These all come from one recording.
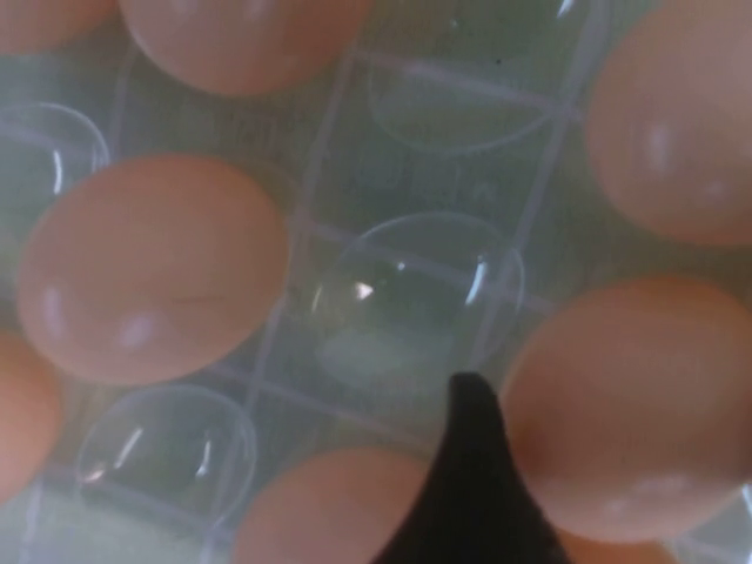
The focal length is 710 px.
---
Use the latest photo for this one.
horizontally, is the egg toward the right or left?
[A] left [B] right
[A]

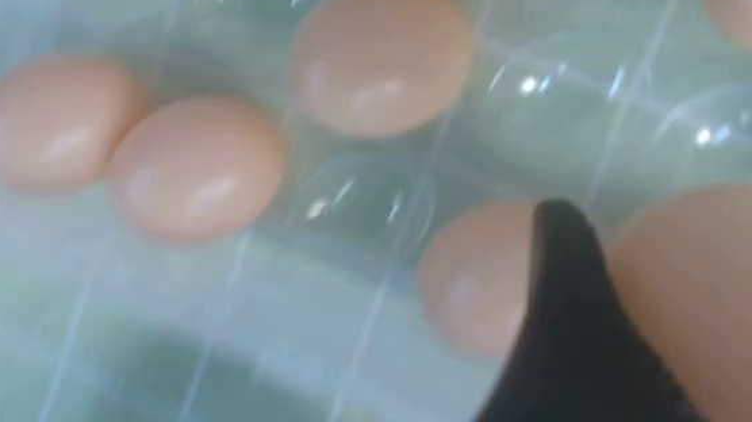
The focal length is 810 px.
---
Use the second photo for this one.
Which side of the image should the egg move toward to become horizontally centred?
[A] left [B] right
[B]

